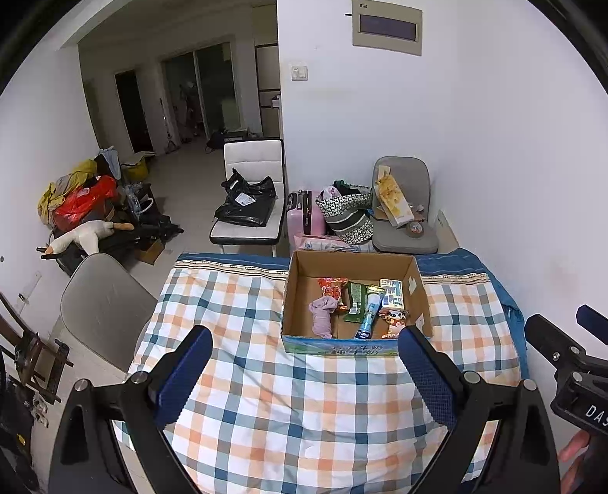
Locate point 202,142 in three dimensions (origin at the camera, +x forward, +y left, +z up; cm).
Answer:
(394.5, 191.6, 201.7)

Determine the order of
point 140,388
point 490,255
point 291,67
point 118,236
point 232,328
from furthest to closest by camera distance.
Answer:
point 118,236 > point 291,67 > point 490,255 > point 232,328 > point 140,388

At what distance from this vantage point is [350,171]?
142.0 centimetres

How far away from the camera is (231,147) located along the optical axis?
1.362 metres

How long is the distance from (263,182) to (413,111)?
1012mm

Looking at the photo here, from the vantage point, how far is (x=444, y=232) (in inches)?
46.42

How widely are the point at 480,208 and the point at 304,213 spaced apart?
935 mm

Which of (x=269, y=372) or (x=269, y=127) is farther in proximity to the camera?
(x=269, y=127)

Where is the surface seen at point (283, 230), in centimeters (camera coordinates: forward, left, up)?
(143.7, 12.1, 10.1)

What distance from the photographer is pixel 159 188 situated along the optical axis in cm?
270.5

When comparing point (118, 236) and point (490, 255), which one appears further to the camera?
point (118, 236)

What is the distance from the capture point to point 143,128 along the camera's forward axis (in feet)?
10.701

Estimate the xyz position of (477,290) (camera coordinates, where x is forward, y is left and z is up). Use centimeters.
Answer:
(59.1, -54.0, -12.9)

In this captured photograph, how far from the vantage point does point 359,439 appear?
35.9 cm

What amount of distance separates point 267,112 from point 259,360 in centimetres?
385.8

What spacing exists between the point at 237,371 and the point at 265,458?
21.2 cm

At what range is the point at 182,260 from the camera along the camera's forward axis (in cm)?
75.9

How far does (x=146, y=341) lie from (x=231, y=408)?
33.3 centimetres

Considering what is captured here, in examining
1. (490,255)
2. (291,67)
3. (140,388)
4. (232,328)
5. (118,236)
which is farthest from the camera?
(118,236)

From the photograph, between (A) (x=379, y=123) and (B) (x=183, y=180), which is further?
(B) (x=183, y=180)

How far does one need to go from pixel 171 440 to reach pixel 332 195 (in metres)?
1.324

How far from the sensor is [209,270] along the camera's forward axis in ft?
2.335

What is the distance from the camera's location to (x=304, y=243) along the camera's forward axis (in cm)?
136.9
